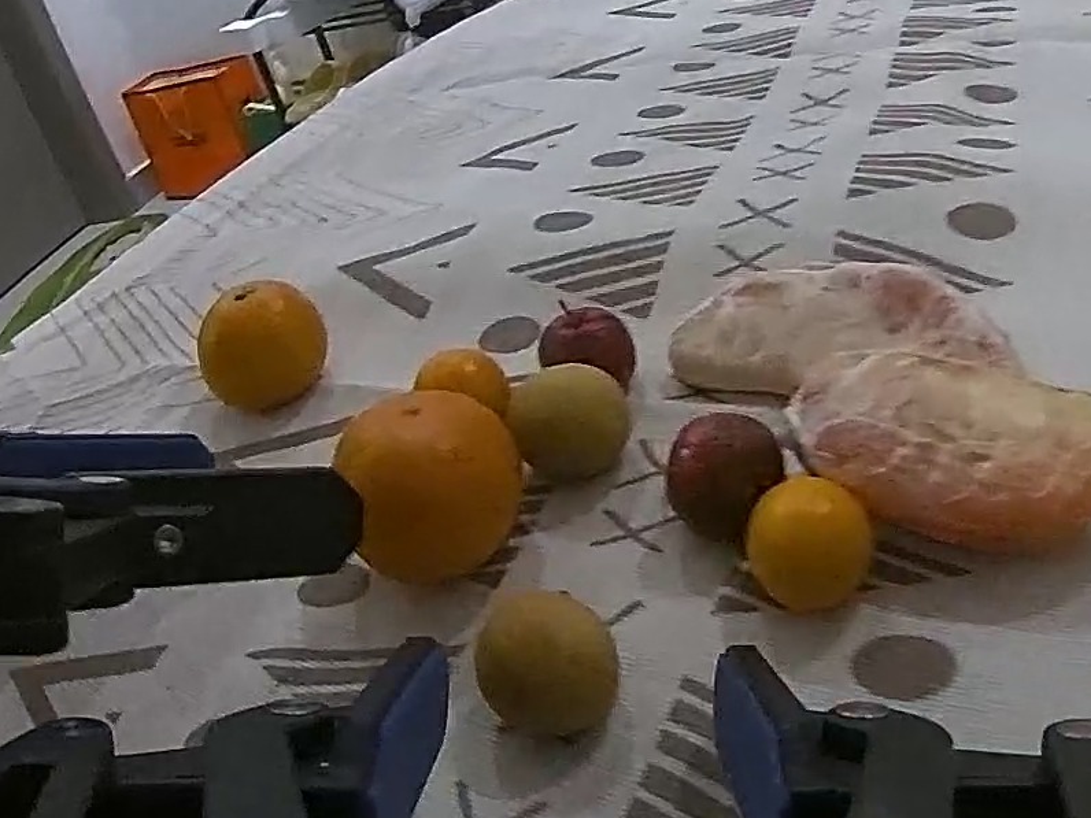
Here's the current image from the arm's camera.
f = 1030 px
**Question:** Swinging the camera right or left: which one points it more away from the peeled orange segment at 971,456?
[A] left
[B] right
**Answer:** A

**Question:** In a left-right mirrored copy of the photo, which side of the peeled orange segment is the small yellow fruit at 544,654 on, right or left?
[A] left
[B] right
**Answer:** B

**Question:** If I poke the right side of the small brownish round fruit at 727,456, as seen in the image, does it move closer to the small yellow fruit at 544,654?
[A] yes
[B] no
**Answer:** A

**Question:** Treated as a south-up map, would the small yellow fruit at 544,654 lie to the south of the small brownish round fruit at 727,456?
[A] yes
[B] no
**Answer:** B

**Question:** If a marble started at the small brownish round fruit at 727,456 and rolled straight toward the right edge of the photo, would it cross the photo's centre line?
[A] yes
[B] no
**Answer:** B

